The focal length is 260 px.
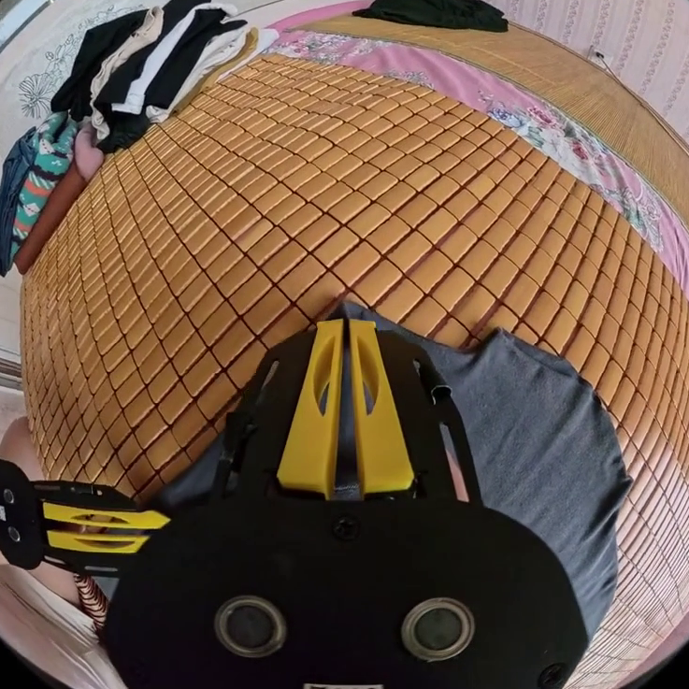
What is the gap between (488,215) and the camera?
21.4 centimetres

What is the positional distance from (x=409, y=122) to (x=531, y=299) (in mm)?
266

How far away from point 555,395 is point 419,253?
169 millimetres

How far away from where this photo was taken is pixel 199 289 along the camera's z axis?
0.754 feet

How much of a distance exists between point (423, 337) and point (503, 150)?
0.900 ft

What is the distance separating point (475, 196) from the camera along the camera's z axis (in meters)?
0.221

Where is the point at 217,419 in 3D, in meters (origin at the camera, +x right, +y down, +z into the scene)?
(-0.107, 0.064, 0.202)

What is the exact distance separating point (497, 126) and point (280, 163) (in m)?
0.301

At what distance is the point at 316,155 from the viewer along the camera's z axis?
0.252m

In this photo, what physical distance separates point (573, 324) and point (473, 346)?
4.26 inches

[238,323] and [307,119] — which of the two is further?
[307,119]

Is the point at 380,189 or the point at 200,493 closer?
the point at 200,493

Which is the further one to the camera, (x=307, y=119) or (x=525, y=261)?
(x=307, y=119)

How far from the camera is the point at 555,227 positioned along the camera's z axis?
8.05 inches

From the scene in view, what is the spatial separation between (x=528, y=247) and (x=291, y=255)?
0.746 ft

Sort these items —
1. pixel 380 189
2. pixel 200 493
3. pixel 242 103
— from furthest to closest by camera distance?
pixel 242 103 > pixel 380 189 > pixel 200 493

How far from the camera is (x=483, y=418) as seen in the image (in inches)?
7.10

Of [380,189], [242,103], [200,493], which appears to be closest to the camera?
[200,493]

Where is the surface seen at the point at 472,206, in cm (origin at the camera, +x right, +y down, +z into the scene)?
(12.8, -13.5, 21.8)

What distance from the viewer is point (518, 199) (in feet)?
0.707

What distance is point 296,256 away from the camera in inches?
8.76

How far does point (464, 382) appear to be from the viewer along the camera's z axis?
0.185 meters

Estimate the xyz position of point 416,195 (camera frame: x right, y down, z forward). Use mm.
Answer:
(71, -145, 226)
